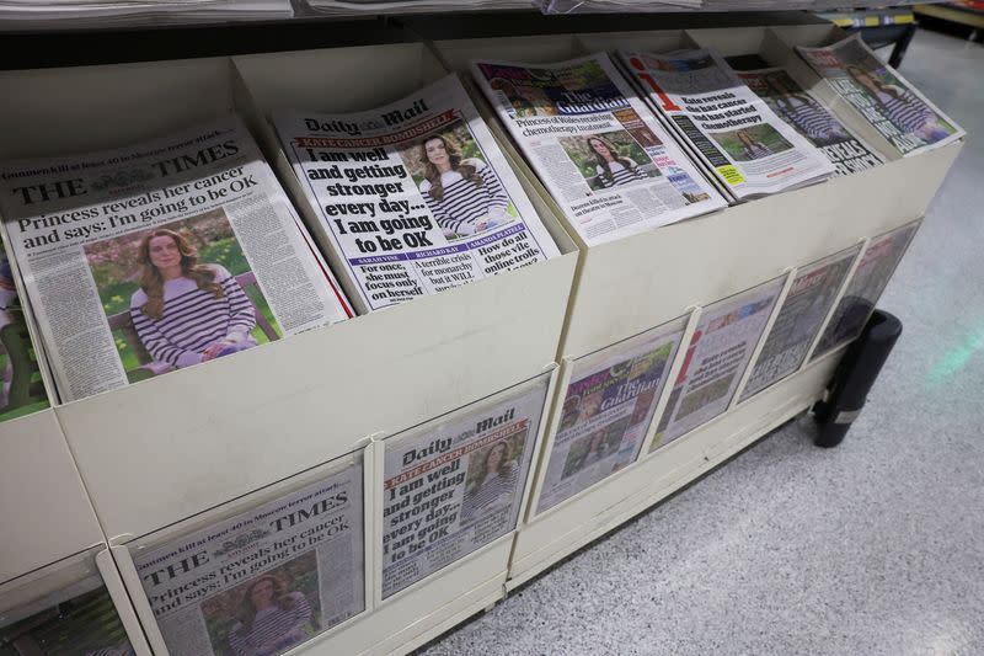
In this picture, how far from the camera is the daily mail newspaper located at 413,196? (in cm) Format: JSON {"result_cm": 101.5}
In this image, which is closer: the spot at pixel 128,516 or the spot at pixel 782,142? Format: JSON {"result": "spot at pixel 128,516"}
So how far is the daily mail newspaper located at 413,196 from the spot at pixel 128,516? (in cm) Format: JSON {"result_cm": 50.0}
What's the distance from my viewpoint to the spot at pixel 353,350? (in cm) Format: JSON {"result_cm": 87.8}
